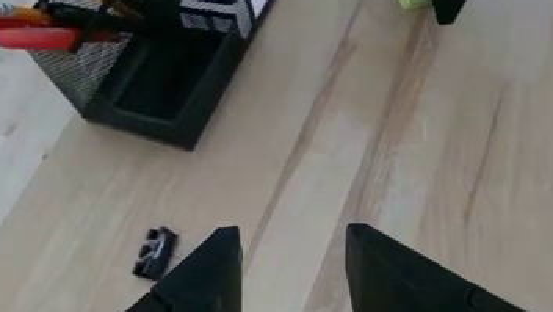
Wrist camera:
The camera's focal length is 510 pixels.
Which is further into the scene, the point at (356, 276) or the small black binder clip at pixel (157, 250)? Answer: I think the small black binder clip at pixel (157, 250).
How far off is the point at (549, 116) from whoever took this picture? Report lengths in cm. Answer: 33.6 centimeters, roughly.
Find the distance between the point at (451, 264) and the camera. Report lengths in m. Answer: Approximately 0.298 meters.
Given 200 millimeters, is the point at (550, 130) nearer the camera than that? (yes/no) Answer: no
